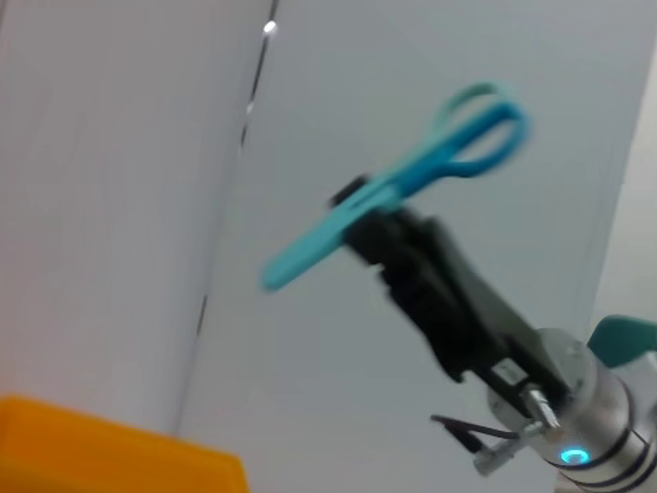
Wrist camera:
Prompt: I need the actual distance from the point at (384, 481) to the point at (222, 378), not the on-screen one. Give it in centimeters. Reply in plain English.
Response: 20.6 cm or so.

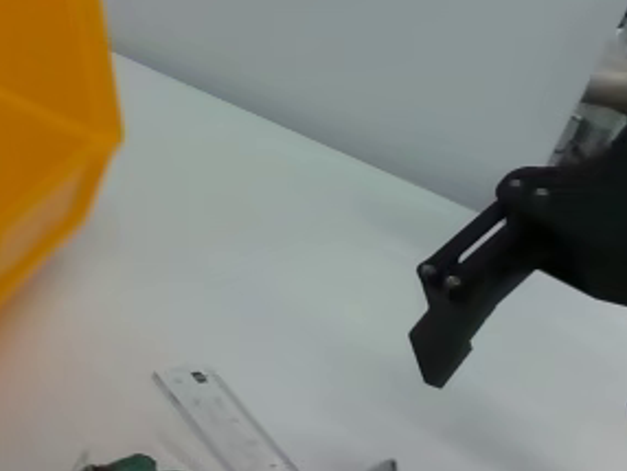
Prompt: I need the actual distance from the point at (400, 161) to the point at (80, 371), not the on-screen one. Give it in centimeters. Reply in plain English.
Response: 38.6 cm or so.

